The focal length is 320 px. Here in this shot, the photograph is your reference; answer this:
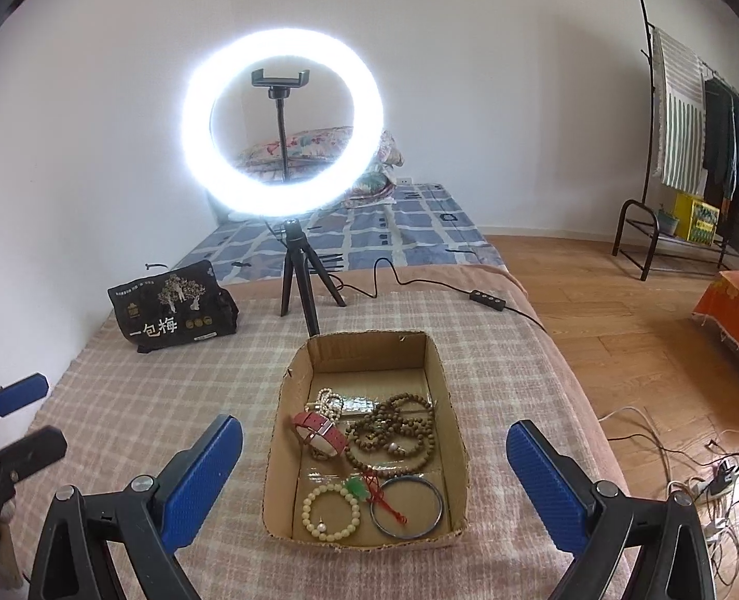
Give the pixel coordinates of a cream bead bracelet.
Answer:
[331, 511]

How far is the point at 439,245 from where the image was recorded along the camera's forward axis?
84.6 centimetres

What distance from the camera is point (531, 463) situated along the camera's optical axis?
0.270ft

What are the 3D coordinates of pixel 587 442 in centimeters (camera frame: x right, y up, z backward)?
(26.5, -16.6, -29.1)

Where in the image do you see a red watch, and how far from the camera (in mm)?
(317,429), 292 mm

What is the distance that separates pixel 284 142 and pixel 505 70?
1604mm

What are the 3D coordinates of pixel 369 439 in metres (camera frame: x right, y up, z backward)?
(0.000, -0.158, -0.338)

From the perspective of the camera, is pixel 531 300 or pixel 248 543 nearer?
pixel 248 543

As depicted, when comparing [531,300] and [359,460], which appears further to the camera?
[531,300]

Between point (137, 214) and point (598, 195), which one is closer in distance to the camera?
point (137, 214)

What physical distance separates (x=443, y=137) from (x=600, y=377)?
1.372m

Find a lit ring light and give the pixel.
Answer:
(283, 145)

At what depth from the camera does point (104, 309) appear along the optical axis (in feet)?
2.036

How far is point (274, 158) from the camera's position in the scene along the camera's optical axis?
1105 mm

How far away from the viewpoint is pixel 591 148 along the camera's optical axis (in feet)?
4.672

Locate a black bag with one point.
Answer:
(174, 312)

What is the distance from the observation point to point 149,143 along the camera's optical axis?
75.8 centimetres

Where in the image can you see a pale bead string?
(328,401)

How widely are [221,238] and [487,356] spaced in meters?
1.043

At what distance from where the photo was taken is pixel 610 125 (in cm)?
131.3

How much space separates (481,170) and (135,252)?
166.8cm

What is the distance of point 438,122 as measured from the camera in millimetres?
1484

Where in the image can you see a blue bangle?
(406, 506)
